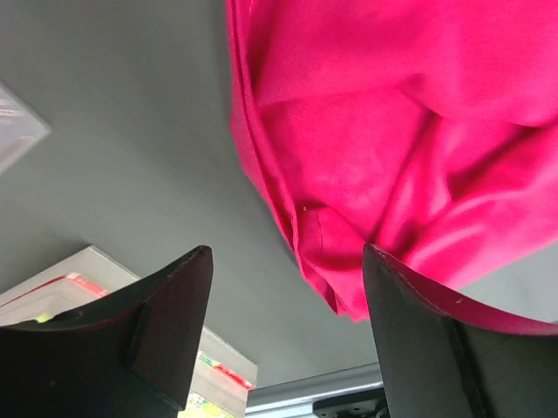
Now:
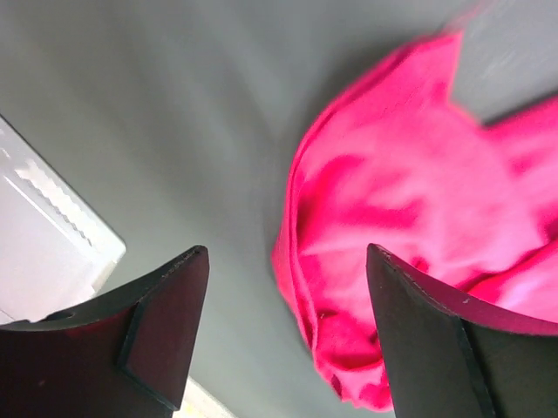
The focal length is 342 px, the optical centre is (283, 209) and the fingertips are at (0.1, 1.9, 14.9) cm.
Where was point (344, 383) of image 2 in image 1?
[337, 291]
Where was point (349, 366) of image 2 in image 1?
[340, 267]
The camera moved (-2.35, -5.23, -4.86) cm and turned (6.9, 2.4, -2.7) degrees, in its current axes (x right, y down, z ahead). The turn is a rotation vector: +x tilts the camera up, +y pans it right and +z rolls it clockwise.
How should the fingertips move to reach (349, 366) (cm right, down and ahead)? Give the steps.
Match in image 1: (340, 267)
Lens distortion: small
Without the rotation = (340, 267) rotated by (-6.9, -2.4, 2.7) degrees = (323, 312)
Disparity in y = 312 - 366 = -54 px
Pixels from centre = 312 - 209 = 103 px
Depth = (focal length * move down - pixels from centre * move ahead) / disparity = (342 * (-5.23) - 103 * (-4.86)) / (-54) = (-1788.66 - (-500.58)) / (-54) = -1288.08 / (-54) = 23.9 cm
Right of the camera = (x - centre x) * depth / focal length = (349 - 283) * 23.9 / 342 = 4.6 cm
Down from the camera = (y - centre y) * depth / focal length = (366 - 209) * 23.9 / 342 = 11.0 cm
Offset = (right, down, depth) - fingertips = (4.6, 11.0, 23.9) - (0.1, 1.9, 14.9) = (4.5, 9.1, 9.0) cm
If I closed now, would that point be between the fingertips? no
